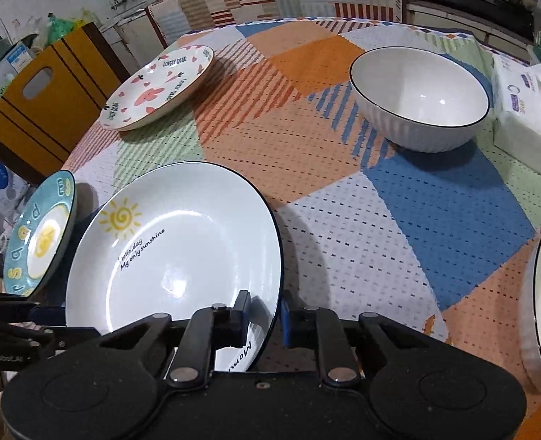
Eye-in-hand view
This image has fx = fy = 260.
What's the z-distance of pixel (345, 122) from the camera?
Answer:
Approx. 23.7 centimetres
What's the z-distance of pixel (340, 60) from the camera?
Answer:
Approx. 29.5 centimetres
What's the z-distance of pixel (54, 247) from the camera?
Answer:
Approx. 26.3 centimetres
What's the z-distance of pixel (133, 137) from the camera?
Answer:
Approx. 32.7 centimetres
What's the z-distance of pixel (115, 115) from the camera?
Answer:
Approx. 34.8 centimetres
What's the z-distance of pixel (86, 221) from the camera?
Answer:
Approx. 27.2 centimetres
